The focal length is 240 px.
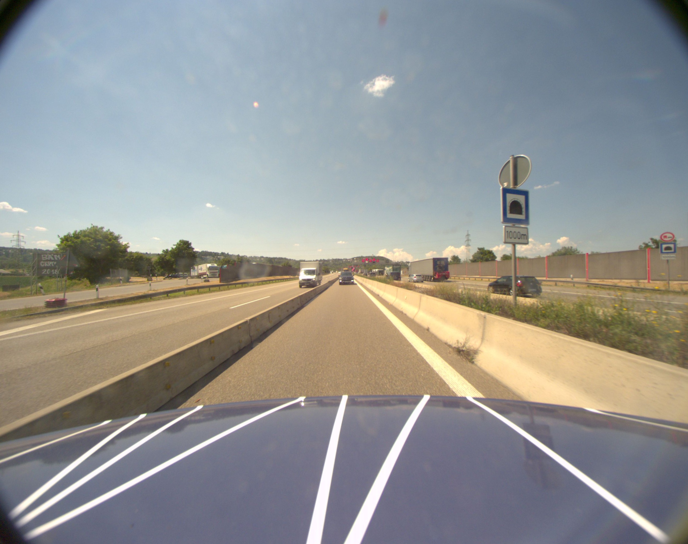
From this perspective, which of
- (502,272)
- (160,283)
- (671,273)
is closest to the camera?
(671,273)

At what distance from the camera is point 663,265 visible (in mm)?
22687

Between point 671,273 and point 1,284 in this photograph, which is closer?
point 671,273

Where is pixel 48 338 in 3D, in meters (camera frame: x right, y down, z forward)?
(-9.00, 1.92, 7.33)

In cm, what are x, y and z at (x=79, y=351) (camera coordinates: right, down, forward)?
(-647, 185, 587)

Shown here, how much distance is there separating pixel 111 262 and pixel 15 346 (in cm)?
4278

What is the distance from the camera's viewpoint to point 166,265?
203 feet

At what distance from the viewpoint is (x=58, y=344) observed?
6.61 m

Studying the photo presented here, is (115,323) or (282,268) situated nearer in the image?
(115,323)

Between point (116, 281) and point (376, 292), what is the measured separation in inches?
1429

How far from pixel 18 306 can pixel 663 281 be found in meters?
51.1

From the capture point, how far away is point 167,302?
54.0 ft

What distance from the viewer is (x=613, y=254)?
88.2 feet

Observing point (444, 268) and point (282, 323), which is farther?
point (444, 268)

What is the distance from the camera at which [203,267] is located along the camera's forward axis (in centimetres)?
6909

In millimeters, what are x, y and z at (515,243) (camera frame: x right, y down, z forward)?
(3938, -723, 5598)

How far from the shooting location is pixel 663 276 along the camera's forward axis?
22.7 m

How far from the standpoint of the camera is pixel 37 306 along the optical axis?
15.2 meters

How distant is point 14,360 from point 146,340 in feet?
7.34

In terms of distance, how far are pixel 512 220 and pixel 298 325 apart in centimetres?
652

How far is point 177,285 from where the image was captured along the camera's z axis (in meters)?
33.2

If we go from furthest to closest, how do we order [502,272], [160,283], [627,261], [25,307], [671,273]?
[502,272] > [160,283] > [627,261] > [671,273] > [25,307]

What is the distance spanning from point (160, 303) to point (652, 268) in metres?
43.1
